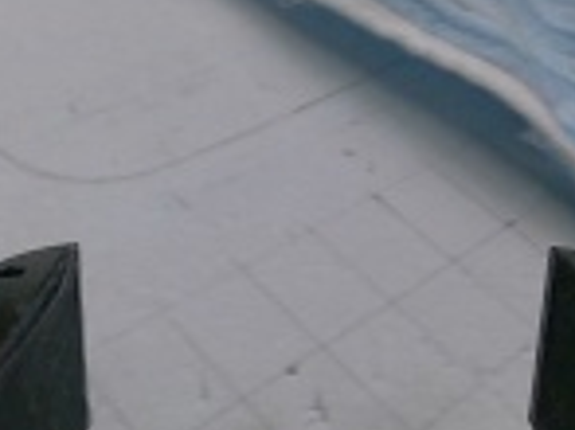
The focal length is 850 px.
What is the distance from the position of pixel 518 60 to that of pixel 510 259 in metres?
0.064

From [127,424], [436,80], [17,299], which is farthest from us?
[436,80]

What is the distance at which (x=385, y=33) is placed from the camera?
23.1cm

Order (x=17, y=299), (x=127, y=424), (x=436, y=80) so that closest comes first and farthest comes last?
(x=17, y=299) < (x=127, y=424) < (x=436, y=80)

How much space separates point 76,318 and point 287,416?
0.063 meters

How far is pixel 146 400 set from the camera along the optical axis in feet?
0.478

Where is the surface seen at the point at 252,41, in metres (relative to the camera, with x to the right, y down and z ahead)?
(-0.010, -0.047, 0.233)

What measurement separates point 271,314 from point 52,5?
117 millimetres

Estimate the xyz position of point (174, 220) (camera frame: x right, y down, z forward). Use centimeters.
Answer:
(-2.4, 0.1, 17.9)

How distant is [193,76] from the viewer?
21.8 cm

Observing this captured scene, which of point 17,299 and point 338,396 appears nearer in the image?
point 17,299

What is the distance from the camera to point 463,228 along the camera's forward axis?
19.2cm

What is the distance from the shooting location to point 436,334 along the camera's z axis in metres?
0.168

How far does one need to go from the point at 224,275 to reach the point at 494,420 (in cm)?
5.8

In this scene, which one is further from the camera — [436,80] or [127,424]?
[436,80]

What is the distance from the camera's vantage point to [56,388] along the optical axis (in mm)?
87

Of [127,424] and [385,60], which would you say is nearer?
[127,424]

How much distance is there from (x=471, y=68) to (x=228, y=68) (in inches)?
2.42

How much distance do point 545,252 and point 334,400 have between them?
2.64 inches

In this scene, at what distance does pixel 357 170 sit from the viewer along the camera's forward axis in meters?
0.201

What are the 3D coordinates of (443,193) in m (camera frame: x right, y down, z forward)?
(0.036, -0.005, 0.200)

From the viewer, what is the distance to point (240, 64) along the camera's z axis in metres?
0.225

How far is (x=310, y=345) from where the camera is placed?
16.0cm
